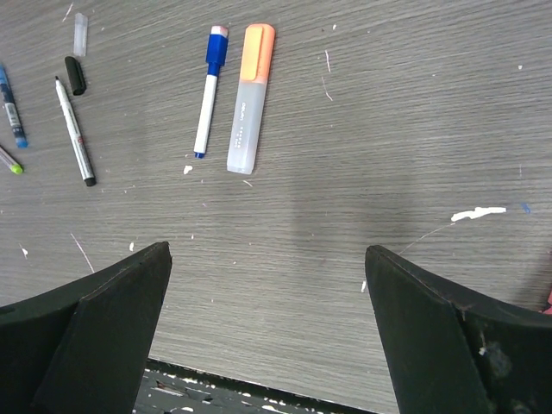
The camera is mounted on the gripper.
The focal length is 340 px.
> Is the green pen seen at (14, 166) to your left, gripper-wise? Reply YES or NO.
YES.
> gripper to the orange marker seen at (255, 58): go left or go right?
The orange marker seen at (255, 58)? left.
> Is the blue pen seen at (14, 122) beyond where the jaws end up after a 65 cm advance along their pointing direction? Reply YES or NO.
NO.
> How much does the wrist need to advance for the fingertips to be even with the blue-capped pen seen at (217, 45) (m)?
0.203 m forward.
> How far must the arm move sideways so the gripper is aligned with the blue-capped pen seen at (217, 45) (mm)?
Looks like 43 mm to the left.
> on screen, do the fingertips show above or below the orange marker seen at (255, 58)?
In the image, the fingertips are below the orange marker seen at (255, 58).
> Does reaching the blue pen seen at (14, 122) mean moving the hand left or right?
Pretty sure it's left.
